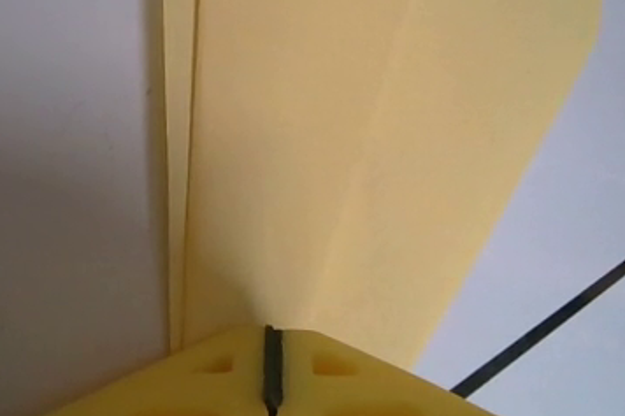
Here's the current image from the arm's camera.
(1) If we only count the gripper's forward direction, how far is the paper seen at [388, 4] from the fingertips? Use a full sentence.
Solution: Moving straight along its axis, the tool tip reaches the level of the paper seen at [388, 4] after 1.5 inches.
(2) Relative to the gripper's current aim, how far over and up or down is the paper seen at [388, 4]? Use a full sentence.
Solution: The planar move that aligns the end effector with the paper seen at [388, 4] is 0.7 inches to the right and 1.5 inches up.
